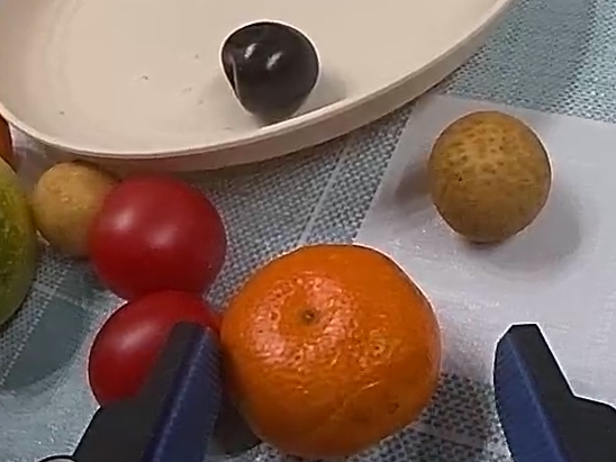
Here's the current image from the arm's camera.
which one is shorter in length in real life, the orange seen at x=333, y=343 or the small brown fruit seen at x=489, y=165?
small brown fruit
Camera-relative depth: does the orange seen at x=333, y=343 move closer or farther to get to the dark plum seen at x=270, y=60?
farther
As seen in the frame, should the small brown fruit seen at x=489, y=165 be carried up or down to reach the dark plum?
up
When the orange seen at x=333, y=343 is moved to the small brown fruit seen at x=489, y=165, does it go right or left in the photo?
right
